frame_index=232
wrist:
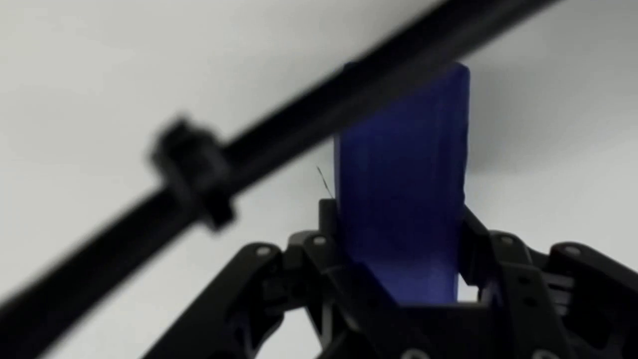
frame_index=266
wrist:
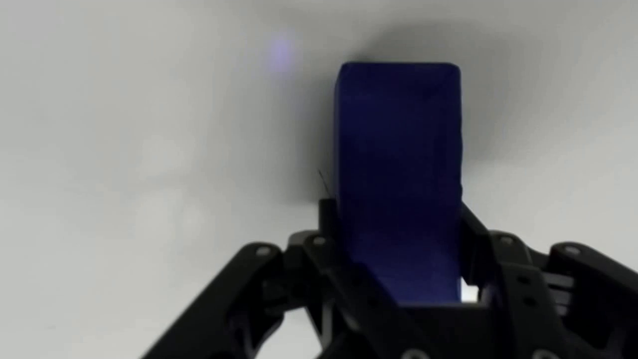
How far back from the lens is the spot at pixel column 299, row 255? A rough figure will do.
approx. 12 centimetres

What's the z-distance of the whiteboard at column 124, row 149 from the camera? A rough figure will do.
approx. 16 centimetres

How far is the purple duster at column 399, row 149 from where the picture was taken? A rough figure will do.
approx. 14 centimetres

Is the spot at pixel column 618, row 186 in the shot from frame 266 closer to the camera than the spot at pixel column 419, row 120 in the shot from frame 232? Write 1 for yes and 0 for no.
0

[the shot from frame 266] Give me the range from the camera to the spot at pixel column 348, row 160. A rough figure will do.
approx. 14 centimetres

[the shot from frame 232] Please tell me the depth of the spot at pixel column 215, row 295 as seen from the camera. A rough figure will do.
approx. 10 centimetres

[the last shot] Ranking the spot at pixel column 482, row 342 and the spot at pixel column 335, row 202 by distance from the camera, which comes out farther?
the spot at pixel column 335, row 202

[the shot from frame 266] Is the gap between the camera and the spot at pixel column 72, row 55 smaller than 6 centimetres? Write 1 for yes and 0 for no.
0

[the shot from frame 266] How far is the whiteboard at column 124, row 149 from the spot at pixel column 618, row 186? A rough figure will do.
approx. 24 centimetres

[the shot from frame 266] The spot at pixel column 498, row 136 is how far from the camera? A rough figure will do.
approx. 17 centimetres

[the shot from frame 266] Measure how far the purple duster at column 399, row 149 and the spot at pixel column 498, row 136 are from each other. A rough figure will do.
approx. 7 centimetres

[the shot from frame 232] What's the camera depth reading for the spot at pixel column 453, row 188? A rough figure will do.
approx. 14 centimetres

